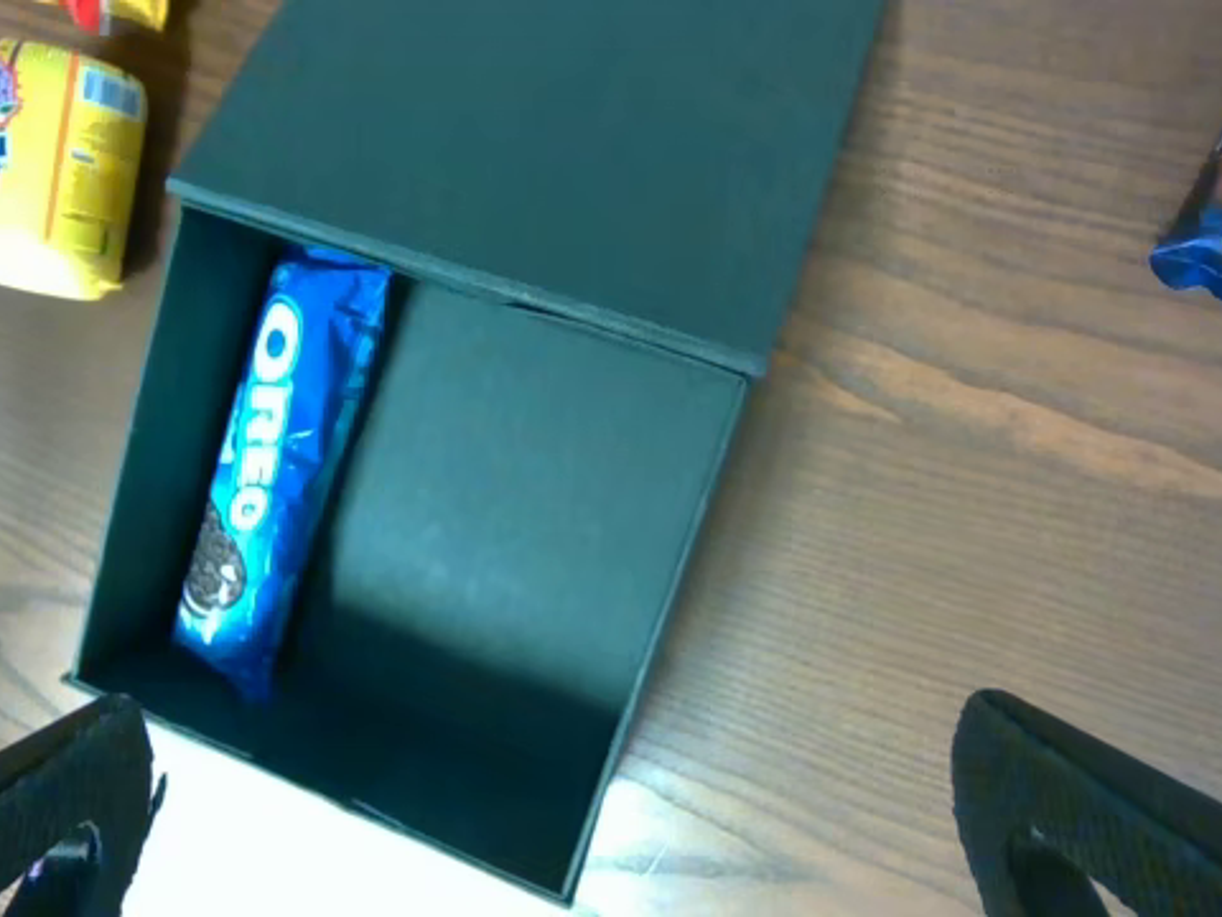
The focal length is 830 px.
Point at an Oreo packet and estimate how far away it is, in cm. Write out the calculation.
Position in the image: (301, 390)
Opposite edges: (223, 453), (330, 486)
Size in the image = sqrt((330 - 223)**2 + (486 - 453)**2) = 112 px
Real size ~ 4.3 cm
Distance from the camera = focal length * real size / size in the image = 830 * 4.3 / 112 = 31.9 cm
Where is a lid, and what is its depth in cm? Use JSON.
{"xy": [566, 151], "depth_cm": 26.5}
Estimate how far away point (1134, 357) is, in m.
0.284
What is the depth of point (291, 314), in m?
0.313
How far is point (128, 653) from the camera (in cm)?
32.2
